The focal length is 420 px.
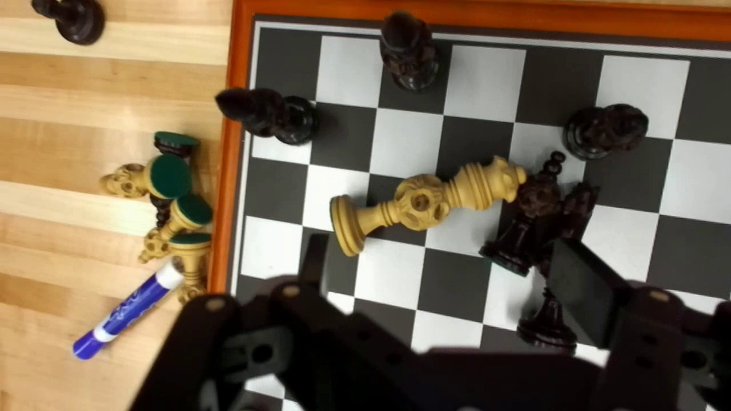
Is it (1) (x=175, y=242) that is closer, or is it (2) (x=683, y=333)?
(2) (x=683, y=333)

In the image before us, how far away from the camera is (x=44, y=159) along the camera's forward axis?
0.334 meters

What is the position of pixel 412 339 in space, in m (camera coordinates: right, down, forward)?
(0.028, 0.083, 0.258)

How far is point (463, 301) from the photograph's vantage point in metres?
0.249

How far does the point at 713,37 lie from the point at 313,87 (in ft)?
0.699

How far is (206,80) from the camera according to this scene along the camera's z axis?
0.971 ft

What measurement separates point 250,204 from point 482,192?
5.82 inches

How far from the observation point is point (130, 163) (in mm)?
316

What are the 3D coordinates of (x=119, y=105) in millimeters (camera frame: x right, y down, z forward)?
(-185, -75, 314)

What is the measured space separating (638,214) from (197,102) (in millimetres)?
287

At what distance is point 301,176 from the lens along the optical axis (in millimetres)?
265

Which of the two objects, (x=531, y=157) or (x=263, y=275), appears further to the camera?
(x=263, y=275)

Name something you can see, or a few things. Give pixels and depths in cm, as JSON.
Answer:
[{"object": "purple marker", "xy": [129, 308], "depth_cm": 30.1}, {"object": "chessboard", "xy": [228, 182], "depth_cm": 27.9}]

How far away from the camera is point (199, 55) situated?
296 mm

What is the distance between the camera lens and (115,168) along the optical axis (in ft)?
1.049

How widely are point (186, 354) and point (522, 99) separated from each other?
211 mm

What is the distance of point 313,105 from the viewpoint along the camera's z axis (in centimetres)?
25.9

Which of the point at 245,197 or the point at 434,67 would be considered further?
the point at 245,197
